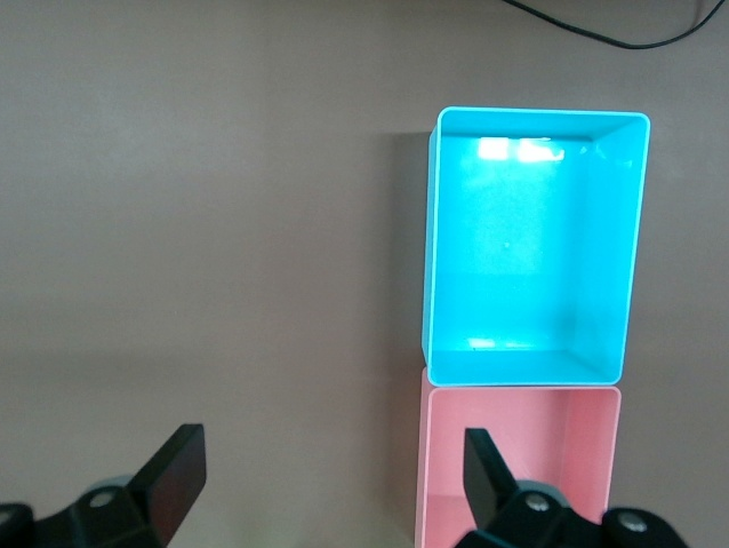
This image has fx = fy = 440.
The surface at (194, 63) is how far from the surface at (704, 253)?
around 740 millimetres
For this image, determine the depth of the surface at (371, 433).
around 644 millimetres
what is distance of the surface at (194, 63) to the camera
around 557 millimetres
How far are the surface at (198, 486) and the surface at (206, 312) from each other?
around 492 millimetres
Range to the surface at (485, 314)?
around 622 millimetres
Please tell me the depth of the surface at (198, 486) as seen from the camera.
around 143 millimetres
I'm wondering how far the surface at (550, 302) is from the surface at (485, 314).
around 94 millimetres
